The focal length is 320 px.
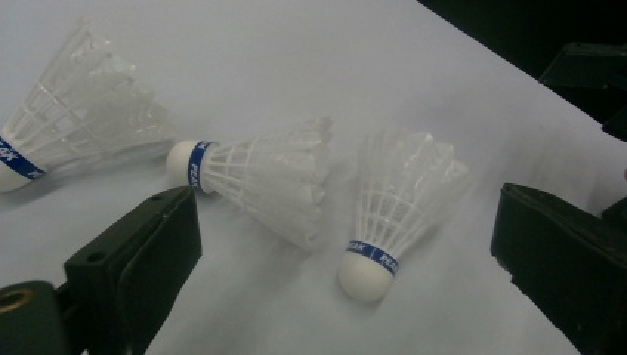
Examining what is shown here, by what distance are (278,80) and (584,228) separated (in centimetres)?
21.3

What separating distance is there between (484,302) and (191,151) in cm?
17.5

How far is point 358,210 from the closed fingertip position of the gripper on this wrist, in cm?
5.4

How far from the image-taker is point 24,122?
13.5 centimetres

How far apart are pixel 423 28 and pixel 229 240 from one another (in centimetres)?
32.8

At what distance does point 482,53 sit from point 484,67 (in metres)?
0.030

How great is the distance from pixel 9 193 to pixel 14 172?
2.0 centimetres

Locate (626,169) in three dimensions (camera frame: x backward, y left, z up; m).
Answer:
(-0.293, -0.287, 0.008)

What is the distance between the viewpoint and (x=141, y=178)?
0.549 feet

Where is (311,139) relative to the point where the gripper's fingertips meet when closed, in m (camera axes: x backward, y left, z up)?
(-0.024, 0.011, 0.024)

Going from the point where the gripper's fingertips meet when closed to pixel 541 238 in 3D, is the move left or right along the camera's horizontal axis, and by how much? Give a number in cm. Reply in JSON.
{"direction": "right", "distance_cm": 4.3}

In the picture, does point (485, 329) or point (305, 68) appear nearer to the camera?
point (485, 329)

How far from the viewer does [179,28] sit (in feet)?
0.817

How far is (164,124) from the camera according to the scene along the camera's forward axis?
15.8cm

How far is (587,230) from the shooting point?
0.066m

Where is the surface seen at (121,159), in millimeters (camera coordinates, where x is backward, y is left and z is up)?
(-171, 102, 10)

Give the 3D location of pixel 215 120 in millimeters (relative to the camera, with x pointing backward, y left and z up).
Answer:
(-204, 63, 36)

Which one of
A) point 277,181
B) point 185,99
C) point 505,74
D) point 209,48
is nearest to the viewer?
point 277,181

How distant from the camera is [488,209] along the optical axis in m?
0.219

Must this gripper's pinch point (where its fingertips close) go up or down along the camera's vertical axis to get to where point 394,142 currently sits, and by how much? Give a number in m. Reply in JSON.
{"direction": "up", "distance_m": 0.024}

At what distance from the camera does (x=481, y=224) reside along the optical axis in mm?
210

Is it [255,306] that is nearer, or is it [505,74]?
[255,306]

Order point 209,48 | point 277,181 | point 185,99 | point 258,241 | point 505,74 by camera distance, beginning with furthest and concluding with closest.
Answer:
1. point 505,74
2. point 209,48
3. point 185,99
4. point 258,241
5. point 277,181

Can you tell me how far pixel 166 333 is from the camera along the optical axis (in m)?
0.131

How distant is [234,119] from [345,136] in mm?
76

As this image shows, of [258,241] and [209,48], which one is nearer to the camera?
[258,241]

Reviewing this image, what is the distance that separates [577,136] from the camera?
307 millimetres
